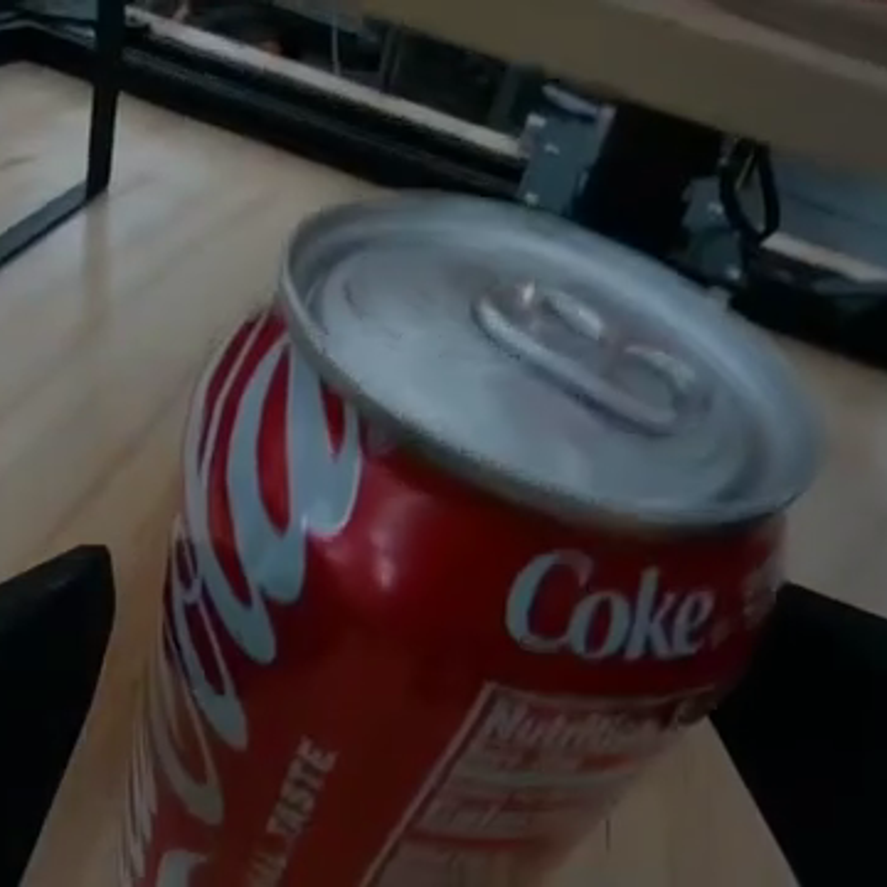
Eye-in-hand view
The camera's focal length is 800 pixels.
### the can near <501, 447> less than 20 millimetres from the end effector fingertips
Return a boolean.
false

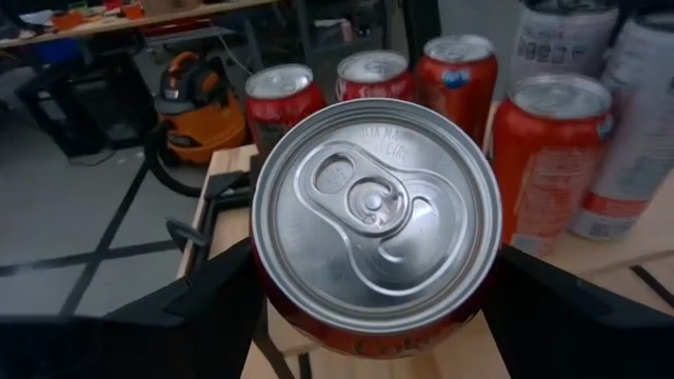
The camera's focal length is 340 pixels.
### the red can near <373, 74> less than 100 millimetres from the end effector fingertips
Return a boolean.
false

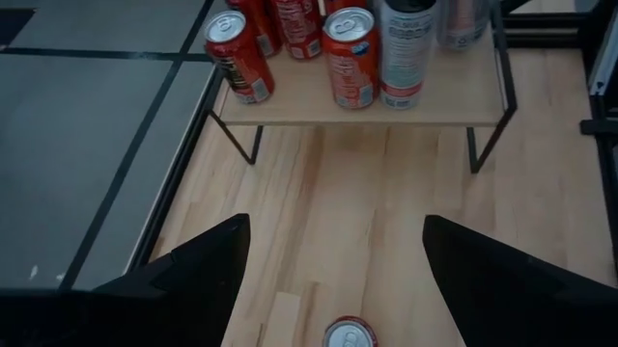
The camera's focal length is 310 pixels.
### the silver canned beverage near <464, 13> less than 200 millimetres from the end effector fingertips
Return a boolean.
false

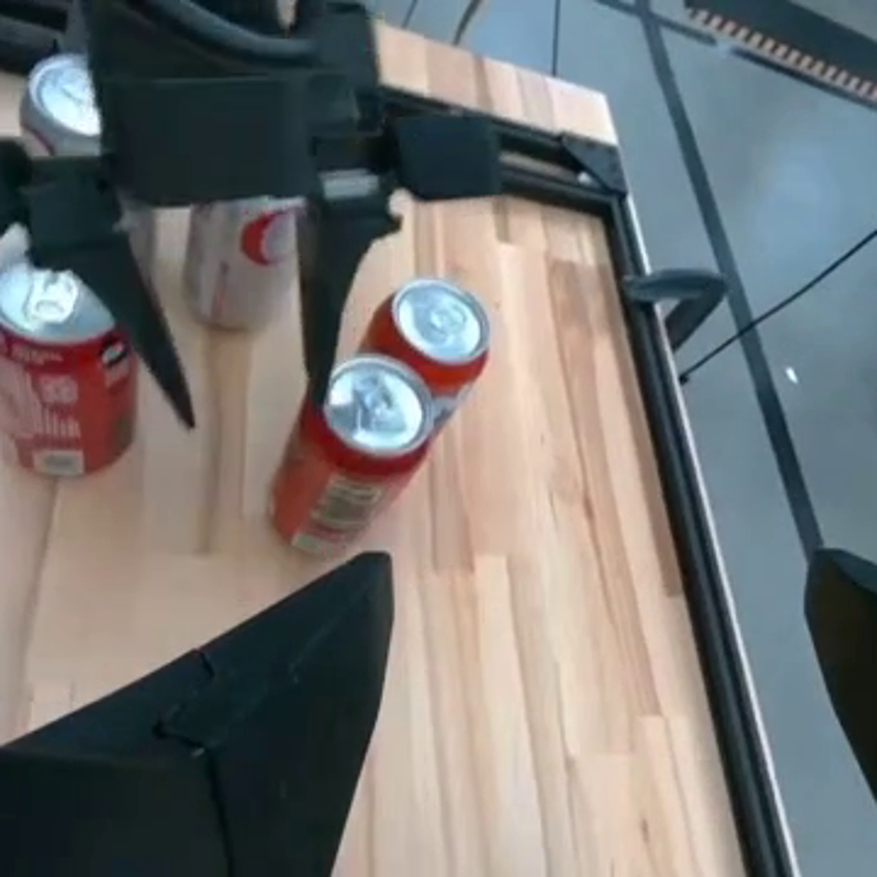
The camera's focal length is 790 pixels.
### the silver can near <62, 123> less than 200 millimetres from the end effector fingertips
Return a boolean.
false

